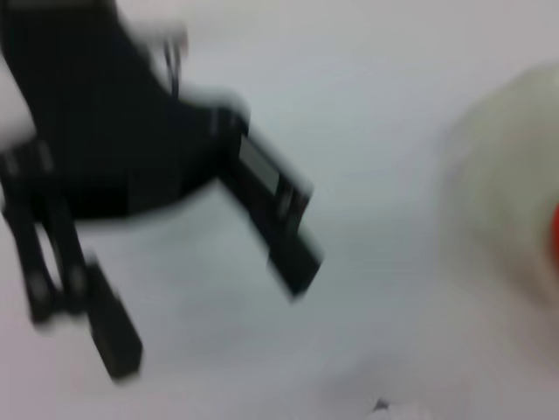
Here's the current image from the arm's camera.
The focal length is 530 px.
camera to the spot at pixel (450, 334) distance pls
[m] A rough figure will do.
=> Approximately 0.29 m
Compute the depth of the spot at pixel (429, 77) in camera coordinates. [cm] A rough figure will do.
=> Approximately 44 cm
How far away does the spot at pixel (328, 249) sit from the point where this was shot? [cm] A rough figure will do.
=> Approximately 33 cm
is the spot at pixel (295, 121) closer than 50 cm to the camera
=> Yes
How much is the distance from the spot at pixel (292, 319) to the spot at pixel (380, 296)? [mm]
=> Approximately 53 mm
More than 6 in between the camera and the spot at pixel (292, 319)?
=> Yes
